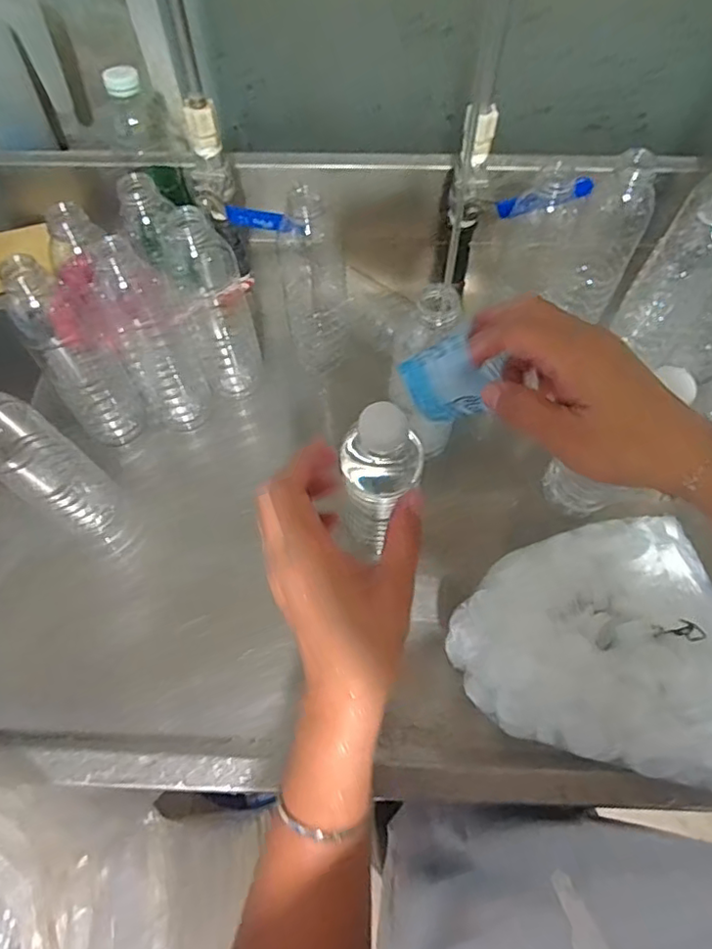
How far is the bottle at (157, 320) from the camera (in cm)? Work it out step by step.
Edge pixels: (110, 235), (189, 430)
Real span ≈ 19.6 cm
Span in pixels = √((189 − 110)² + (430 − 235)²) = 210 px
Focal length ≈ 580 px
Distance from the camera = focal length × real span ÷ span in pixels = 580 × 19.6 ÷ 210 = 54.1 cm
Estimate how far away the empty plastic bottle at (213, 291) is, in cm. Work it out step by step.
Edge pixels: (184, 206), (252, 392)
Real span ≈ 19.1 cm
Span in pixels = √((252 − 184)² + (392 − 206)²) = 198 px
Distance from the camera = focal length × real span ÷ span in pixels = 580 × 19.1 ÷ 198 = 55.9 cm
